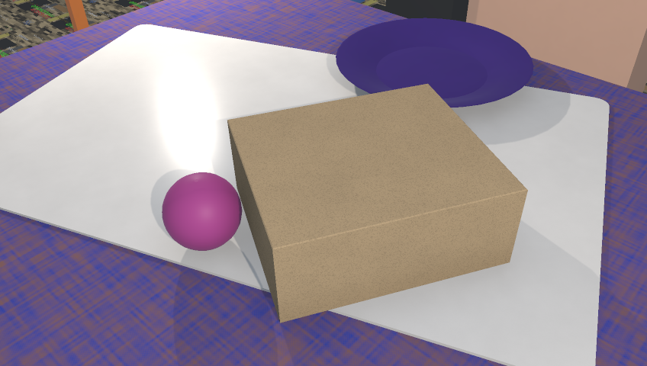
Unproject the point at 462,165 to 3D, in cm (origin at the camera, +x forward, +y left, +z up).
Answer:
(46.6, -11.1, 1.4)

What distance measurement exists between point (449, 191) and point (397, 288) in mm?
88

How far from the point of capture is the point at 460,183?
449 millimetres

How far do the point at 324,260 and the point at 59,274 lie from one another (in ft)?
0.776

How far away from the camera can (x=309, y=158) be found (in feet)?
1.570

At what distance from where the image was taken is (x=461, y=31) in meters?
0.810

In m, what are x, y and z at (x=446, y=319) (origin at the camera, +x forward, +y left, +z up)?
(0.447, -0.094, -0.104)

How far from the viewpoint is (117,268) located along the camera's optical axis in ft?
1.641

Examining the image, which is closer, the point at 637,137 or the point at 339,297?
the point at 339,297

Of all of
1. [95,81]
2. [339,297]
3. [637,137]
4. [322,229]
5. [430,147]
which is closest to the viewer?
[322,229]

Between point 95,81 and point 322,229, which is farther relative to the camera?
point 95,81

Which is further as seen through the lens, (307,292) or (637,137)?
(637,137)

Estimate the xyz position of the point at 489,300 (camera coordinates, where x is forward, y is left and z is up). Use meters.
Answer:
(0.460, -0.130, -0.092)

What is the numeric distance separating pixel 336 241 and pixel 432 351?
0.109m

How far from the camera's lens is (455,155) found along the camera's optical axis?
0.478m

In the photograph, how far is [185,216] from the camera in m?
0.467

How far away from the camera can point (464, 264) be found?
1.552 ft

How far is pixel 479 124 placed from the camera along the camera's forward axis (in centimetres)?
65.7

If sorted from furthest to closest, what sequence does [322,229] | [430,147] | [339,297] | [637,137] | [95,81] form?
[95,81] > [637,137] > [430,147] > [339,297] > [322,229]

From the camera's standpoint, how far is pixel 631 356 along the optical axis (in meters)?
0.422

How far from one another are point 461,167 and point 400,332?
13.7cm

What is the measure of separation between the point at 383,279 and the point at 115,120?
394 millimetres

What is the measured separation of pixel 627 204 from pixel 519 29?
1555 mm
